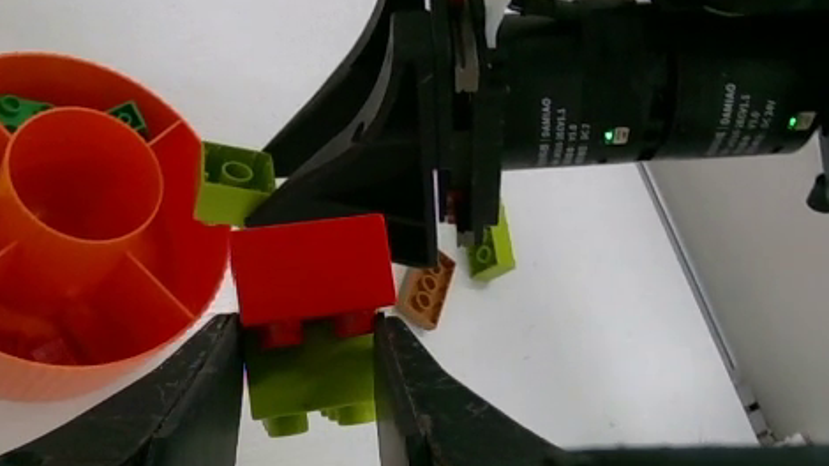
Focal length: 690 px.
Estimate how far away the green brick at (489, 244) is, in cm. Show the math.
Real span: about 3.5 cm
Edge pixels: (466, 250), (509, 240)
Apparent span = sqrt((509 - 466)^2 + (250 - 240)^2) = 44 px
Depth = focal length * real span / apparent span = 690 * 3.5 / 44 = 54.9 cm
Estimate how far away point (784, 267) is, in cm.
73.5
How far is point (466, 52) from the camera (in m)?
0.20
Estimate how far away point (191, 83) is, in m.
0.47
